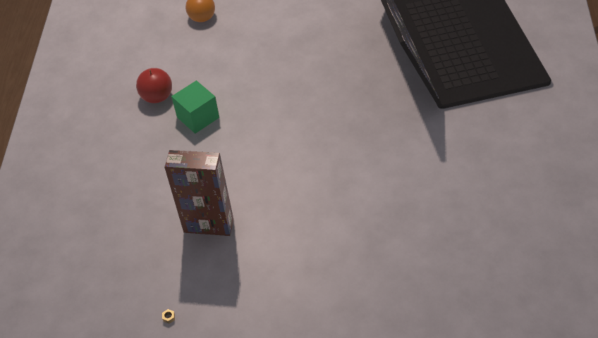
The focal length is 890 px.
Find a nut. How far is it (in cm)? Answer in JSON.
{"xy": [167, 313], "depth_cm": 147.4}
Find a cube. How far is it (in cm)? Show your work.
Location: (195, 106)
Edges: (183, 88), (208, 125)
Span in the image = √((208 - 183)² + (125 - 88)²) = 45 px
Real span ≈ 8.6 cm
Distance = focal length × real span / span in the image = 890 × 8.6 / 45 = 170.1 cm
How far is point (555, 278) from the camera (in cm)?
147.3
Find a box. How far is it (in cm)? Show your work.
Location: (199, 192)
Edges: (173, 198), (226, 187)
Span in the image = √((226 - 173)² + (198 - 187)²) = 54 px
Real span ≈ 9.3 cm
Distance = focal length × real span / span in the image = 890 × 9.3 / 54 = 153.3 cm
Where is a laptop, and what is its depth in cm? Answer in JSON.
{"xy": [466, 48], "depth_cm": 180.7}
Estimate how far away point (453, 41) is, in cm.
182.3
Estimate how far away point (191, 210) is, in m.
1.521
